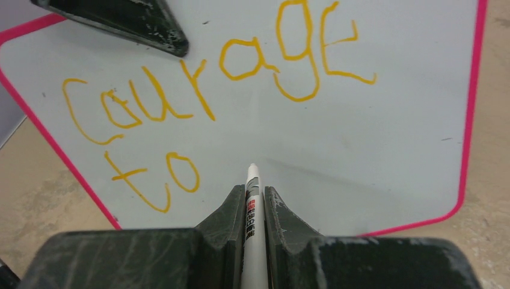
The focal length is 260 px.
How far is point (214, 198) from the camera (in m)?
0.245
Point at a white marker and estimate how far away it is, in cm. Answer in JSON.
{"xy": [254, 276], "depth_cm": 8.2}
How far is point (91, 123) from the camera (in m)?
0.206
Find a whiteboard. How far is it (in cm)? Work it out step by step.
Pixel: (319, 90)
Endpoints: (30, 117), (471, 117)
Apparent span = 471 - 30 = 441 px
Real span ≈ 35.8 cm
Distance from the camera = focal length · real span / apparent span = 260 · 35.8 / 441 = 21.1 cm
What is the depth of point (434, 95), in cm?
20.6
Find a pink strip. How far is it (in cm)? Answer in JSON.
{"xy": [52, 19], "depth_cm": 17.3}
